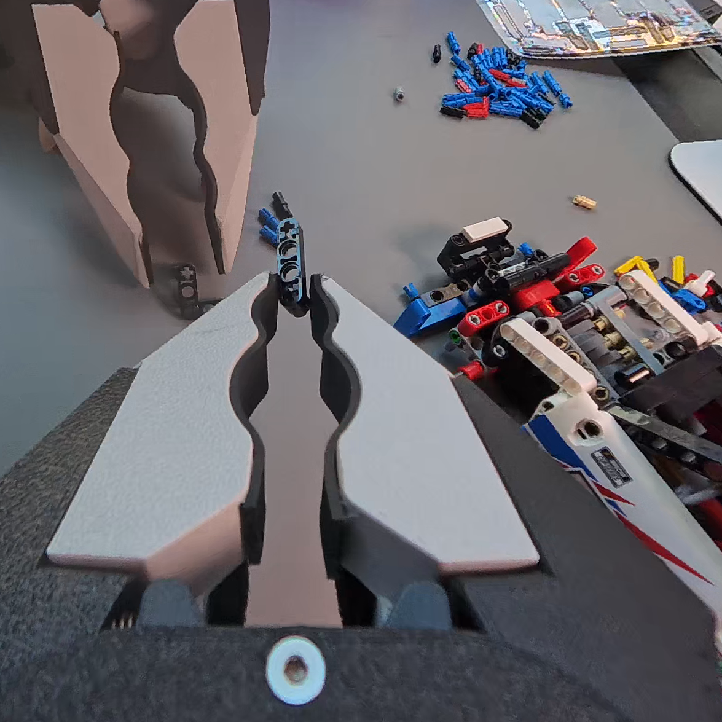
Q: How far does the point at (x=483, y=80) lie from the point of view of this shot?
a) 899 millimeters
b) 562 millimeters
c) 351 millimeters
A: c)
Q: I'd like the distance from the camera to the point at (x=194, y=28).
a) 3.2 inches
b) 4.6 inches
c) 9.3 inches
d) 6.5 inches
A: d)
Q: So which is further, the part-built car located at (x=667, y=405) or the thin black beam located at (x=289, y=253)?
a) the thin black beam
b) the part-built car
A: b)
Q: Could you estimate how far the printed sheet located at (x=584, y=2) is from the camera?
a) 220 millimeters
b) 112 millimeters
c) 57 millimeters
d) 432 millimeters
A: d)
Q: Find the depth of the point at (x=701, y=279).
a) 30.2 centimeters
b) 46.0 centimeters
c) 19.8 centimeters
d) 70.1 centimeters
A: a)
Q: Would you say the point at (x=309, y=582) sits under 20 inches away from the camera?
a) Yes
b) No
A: a)
